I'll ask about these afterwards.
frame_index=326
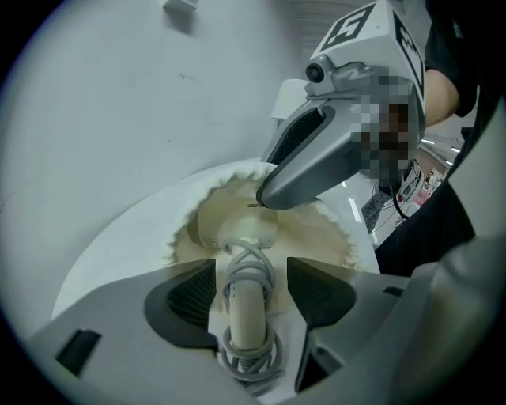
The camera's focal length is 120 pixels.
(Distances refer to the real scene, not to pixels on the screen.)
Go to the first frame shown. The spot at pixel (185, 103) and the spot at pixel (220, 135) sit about 7.4 inches from each other.
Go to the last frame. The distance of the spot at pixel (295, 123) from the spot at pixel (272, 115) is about 16.1 inches.
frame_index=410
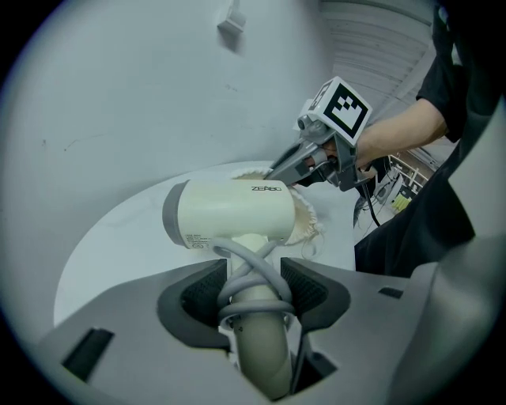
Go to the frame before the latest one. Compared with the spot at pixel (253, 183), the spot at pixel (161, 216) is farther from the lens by 4.4 inches.
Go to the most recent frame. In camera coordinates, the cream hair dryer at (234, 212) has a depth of 3.8 inches.
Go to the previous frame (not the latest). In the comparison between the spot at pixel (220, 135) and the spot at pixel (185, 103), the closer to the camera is the spot at pixel (185, 103).
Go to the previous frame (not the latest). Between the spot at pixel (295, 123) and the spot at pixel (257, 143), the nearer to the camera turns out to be the spot at pixel (295, 123).
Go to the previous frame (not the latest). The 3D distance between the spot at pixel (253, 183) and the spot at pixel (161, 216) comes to 8.9 inches.
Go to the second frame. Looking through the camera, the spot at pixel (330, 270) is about 2.4 inches away.
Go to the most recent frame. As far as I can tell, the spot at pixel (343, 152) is 4.9 inches from the camera.
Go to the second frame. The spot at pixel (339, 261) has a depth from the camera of 7.7 inches.
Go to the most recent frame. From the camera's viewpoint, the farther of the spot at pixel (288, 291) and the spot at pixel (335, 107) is the spot at pixel (335, 107).
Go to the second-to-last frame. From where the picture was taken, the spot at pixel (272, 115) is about 16.5 inches away.
